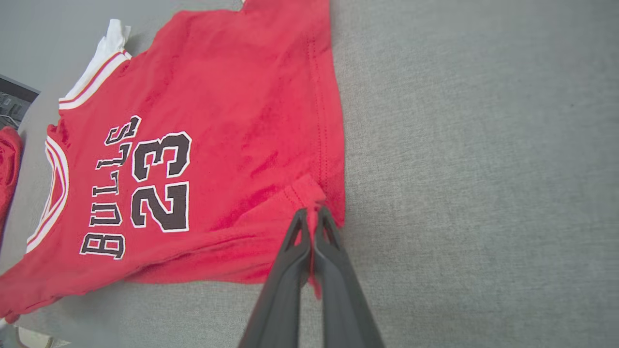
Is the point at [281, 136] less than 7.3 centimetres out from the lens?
no
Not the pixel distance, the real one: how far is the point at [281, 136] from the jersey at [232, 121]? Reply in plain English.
4.3 centimetres
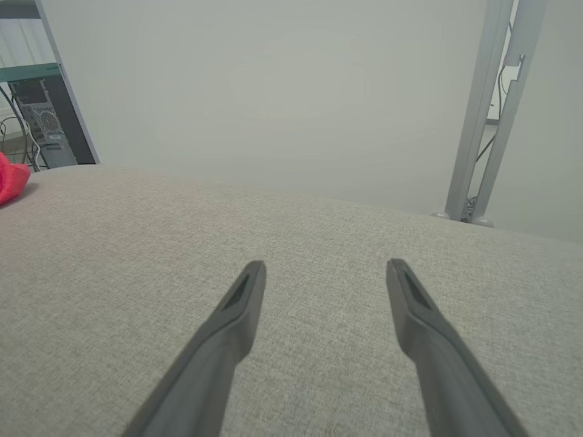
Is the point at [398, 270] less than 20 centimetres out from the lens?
yes
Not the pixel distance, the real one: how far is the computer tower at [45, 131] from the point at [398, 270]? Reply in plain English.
189.8 centimetres
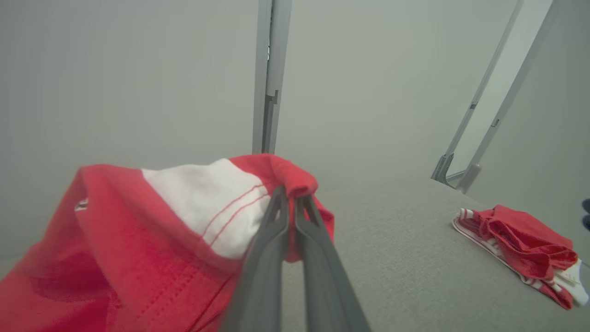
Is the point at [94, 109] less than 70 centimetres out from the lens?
yes
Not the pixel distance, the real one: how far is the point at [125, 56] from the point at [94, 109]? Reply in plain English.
11.0 centimetres
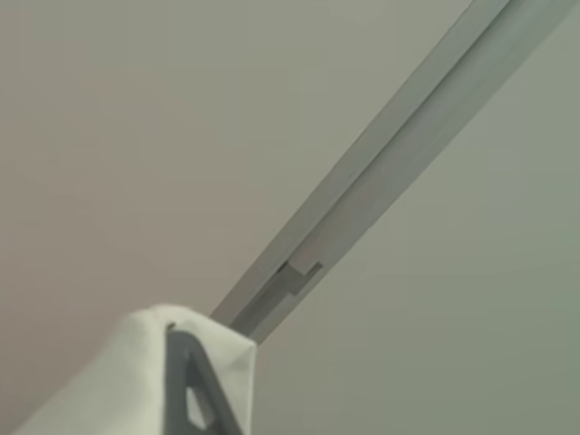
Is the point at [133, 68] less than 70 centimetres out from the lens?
yes
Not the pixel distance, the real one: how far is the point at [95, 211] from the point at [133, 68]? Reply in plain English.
9.1 centimetres
